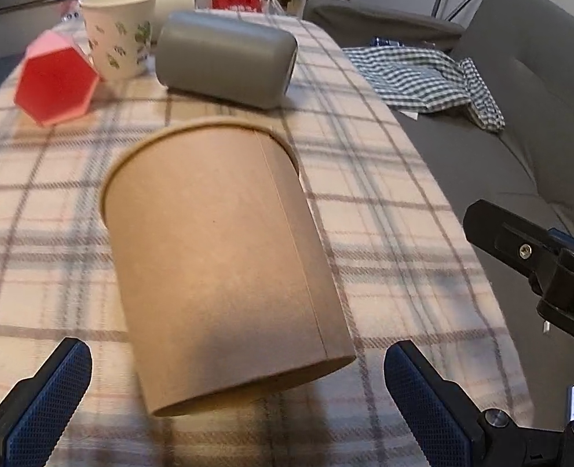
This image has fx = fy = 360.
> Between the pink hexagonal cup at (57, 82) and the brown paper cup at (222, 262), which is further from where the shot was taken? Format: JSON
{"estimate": "pink hexagonal cup"}
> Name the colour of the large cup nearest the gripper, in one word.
Brown
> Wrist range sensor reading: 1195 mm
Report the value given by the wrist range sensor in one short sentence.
The wrist range sensor reads 1195 mm.
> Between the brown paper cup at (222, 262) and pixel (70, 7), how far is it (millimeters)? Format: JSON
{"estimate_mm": 1888}
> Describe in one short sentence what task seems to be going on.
The gripper seems to be reaching for a cup on a table.
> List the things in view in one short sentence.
In view are a brown cup, a grey cup, a pinkish-red hexagonal cup, a patterned white cup, a plaid cloth, a checked cloth and black gripper parts.
